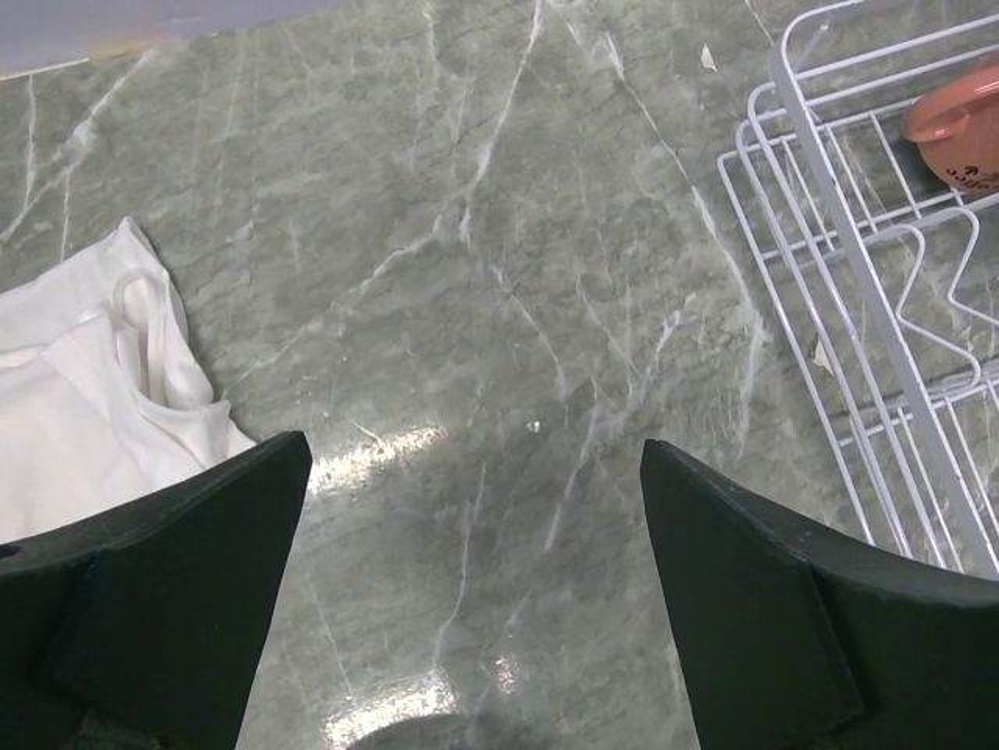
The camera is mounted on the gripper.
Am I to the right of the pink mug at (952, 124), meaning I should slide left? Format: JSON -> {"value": false}
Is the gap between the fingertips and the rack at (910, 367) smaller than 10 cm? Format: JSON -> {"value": false}
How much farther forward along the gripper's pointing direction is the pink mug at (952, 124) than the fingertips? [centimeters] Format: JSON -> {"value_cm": 23.3}
